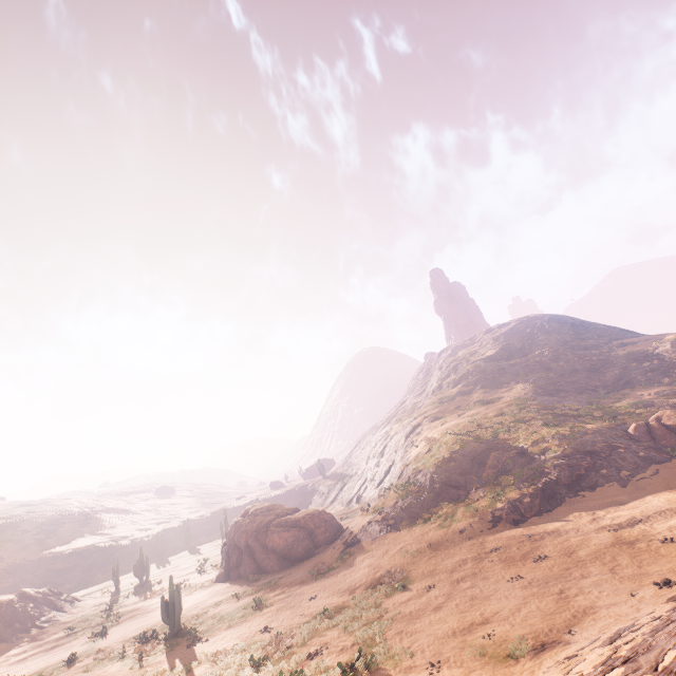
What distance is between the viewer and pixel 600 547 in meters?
15.2

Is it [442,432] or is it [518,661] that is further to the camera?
[442,432]

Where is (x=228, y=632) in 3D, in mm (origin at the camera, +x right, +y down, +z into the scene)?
(-5660, 15230, 17500)

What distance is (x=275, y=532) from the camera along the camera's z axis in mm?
28000

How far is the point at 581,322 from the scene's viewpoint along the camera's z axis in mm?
60844

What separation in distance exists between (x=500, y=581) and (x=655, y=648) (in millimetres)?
10834

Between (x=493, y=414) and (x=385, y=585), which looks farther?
(x=493, y=414)

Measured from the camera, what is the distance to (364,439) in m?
73.5

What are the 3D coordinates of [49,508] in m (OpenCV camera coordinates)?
(-58.44, 34.51, 68.38)

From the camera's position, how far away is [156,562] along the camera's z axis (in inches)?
2060

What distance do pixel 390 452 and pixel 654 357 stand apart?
117 feet

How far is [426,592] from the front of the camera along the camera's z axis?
15.7 metres

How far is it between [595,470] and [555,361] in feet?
103

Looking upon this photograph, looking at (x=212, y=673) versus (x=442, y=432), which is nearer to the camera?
(x=212, y=673)

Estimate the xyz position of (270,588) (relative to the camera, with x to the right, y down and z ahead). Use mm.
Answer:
(-4511, 16873, 22734)

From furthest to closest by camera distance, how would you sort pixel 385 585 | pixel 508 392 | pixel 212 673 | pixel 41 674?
pixel 508 392, pixel 41 674, pixel 385 585, pixel 212 673

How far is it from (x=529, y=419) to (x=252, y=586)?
92.6 feet

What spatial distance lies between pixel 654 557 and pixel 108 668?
25857mm

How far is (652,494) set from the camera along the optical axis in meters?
19.7

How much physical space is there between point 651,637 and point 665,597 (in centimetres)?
495

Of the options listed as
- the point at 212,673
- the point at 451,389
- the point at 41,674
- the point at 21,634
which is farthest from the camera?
the point at 451,389

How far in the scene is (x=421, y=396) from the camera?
6944 cm

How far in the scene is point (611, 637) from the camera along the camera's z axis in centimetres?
855
